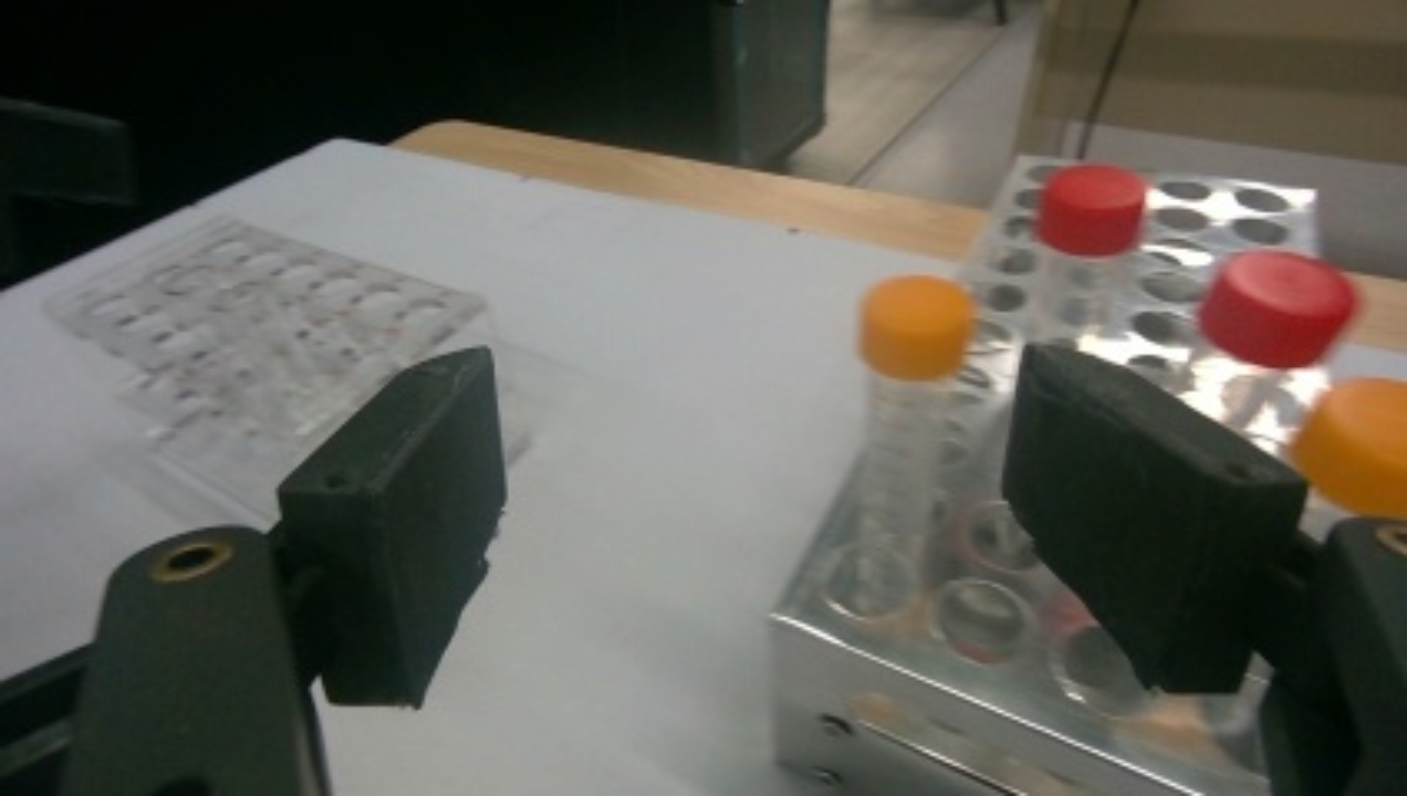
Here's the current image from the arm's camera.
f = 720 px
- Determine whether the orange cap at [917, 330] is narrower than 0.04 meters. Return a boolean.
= True
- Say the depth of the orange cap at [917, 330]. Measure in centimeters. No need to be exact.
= 13
